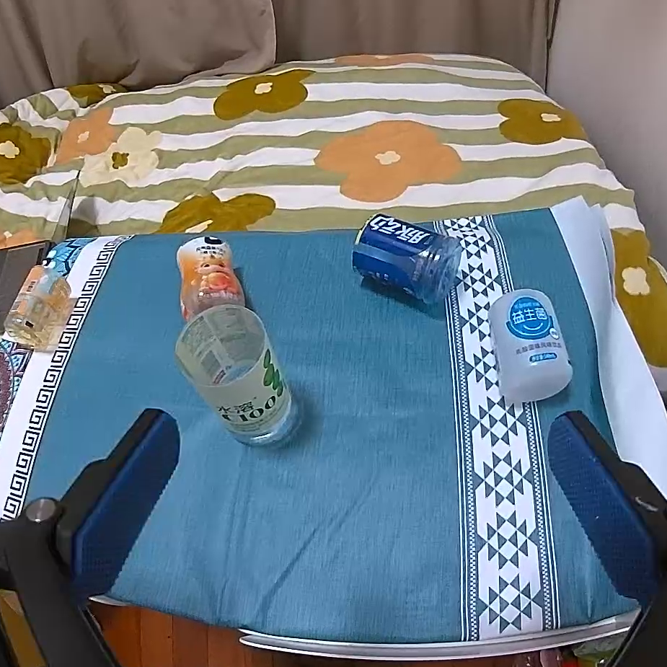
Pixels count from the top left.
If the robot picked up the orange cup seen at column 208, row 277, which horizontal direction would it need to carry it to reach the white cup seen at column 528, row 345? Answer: Right.
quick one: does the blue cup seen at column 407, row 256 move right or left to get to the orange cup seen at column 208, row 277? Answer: Left.
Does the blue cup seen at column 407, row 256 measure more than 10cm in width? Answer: No.
